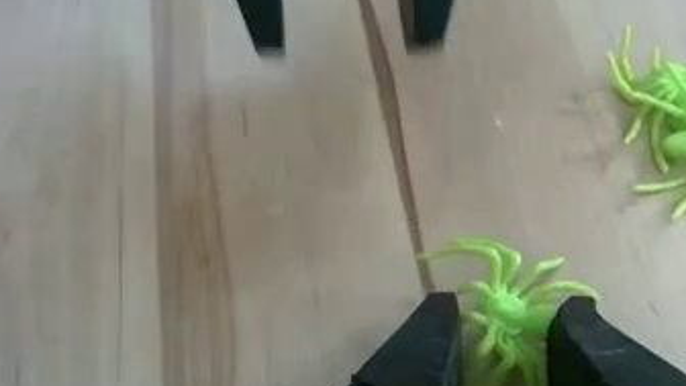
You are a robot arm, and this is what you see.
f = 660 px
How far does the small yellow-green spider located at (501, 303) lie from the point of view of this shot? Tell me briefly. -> The small yellow-green spider located at (501, 303) appears at a camera distance of 4.1 inches.
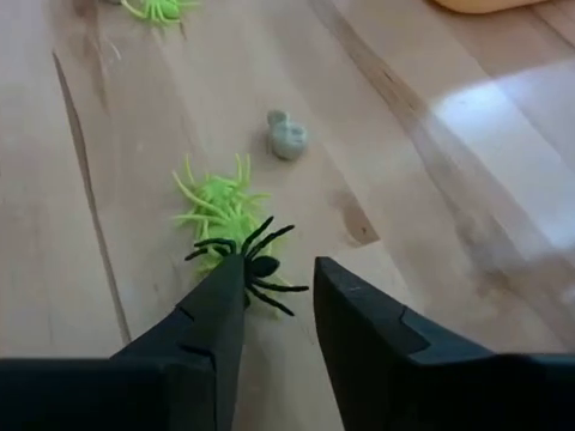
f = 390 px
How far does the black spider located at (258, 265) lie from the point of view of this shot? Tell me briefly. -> The black spider located at (258, 265) appears at a camera distance of 4.7 inches.
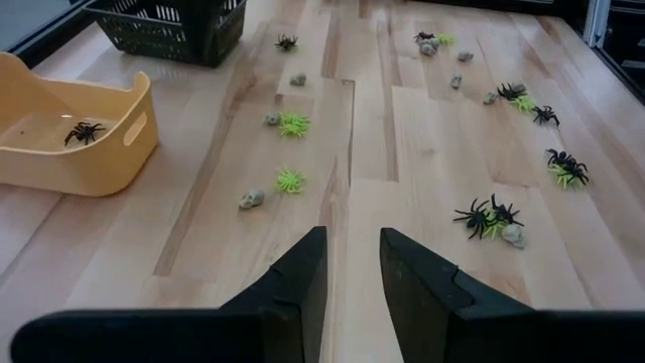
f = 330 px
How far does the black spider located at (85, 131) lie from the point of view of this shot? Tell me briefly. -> The black spider located at (85, 131) appears at a camera distance of 11.5 inches.
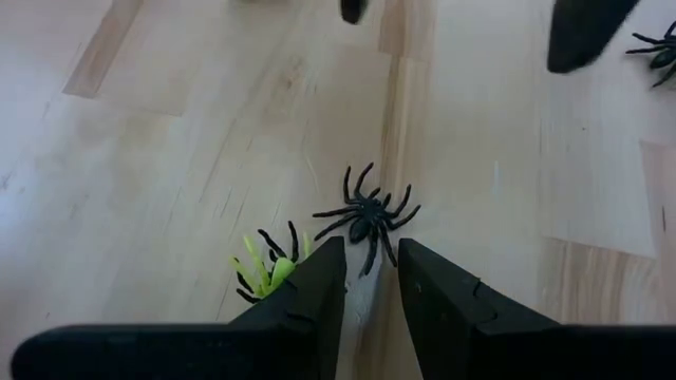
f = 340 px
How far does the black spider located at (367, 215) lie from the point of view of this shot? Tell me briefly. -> The black spider located at (367, 215) appears at a camera distance of 4.5 inches.
